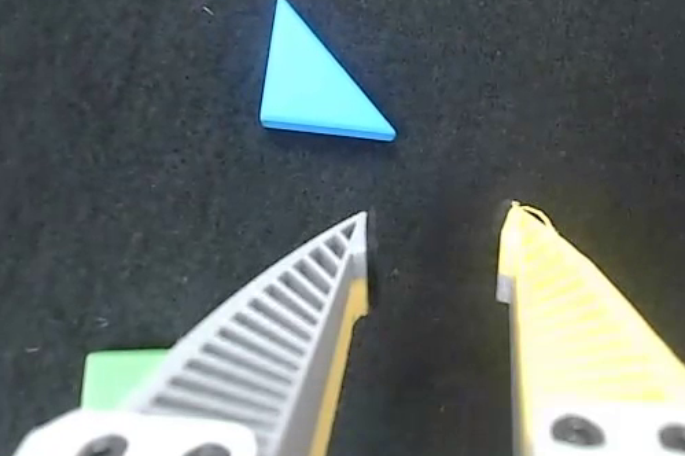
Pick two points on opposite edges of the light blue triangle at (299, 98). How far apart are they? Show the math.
True size ≈ 2.4 cm
Opposite edges: (266, 127), (340, 65)
Size in the image = √((340 - 266)² + (127 - 65)²) = 97 px
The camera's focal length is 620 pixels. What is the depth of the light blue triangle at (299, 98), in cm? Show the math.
Distance from the camera = focal length × true size / size in the image = 620 × 2.4 / 97 = 15.3 cm
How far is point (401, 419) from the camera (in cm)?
15.0
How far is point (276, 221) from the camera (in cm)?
15.7
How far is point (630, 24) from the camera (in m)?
0.183
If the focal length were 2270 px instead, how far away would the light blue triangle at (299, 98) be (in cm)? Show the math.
Distance from the camera = focal length × true size / size in the image = 2270 × 2.4 / 97 = 56.2 cm
